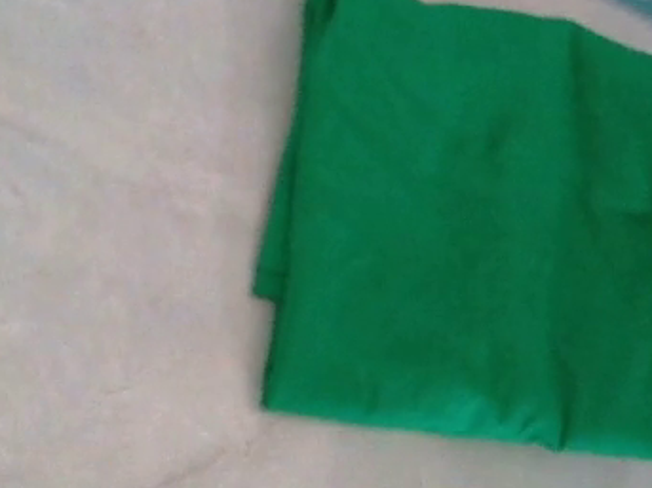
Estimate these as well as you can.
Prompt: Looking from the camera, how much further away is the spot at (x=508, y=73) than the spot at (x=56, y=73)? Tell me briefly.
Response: 74 millimetres behind.

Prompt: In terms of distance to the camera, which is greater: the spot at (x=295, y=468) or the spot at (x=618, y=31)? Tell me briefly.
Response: Looks like the spot at (x=618, y=31).

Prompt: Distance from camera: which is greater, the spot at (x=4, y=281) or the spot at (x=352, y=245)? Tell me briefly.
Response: The spot at (x=352, y=245) lies farther out.

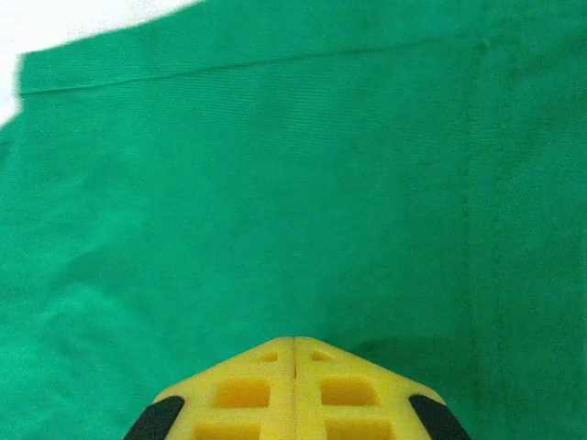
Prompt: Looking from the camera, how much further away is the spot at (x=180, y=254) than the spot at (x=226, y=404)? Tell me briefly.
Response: 50 millimetres behind.

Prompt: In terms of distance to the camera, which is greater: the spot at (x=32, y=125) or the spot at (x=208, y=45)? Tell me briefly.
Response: Looks like the spot at (x=32, y=125).

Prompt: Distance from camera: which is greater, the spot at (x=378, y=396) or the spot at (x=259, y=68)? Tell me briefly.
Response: The spot at (x=259, y=68) lies farther out.

